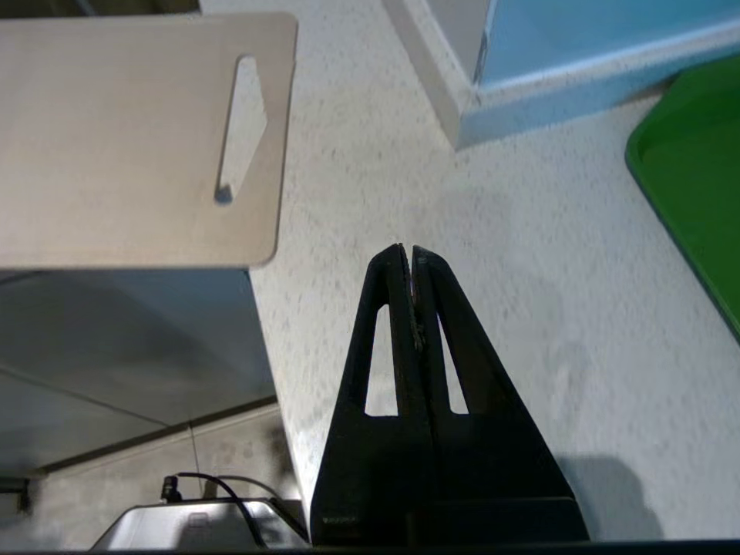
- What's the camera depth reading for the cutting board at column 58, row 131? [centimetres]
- I'd say 40.2 centimetres.
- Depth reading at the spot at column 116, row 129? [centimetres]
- Estimated at 40.2 centimetres.
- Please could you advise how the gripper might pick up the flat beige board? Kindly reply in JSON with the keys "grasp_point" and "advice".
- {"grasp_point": "the strip of board beside the handle cutout", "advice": "Open the fingers, put one through the cutout and the other around the outer edge, then grip firmly and lift slowly, keeping the board level."}
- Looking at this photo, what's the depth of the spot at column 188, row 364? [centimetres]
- 71.1 centimetres from the camera.
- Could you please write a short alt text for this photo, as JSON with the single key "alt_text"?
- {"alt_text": "A black gripper over a speckled pale countertop, with a beige board on the left and part of a green tray-like object on the right."}
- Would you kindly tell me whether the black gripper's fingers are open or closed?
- Closed, tips together
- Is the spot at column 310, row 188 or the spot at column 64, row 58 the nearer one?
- The spot at column 310, row 188, it seems.
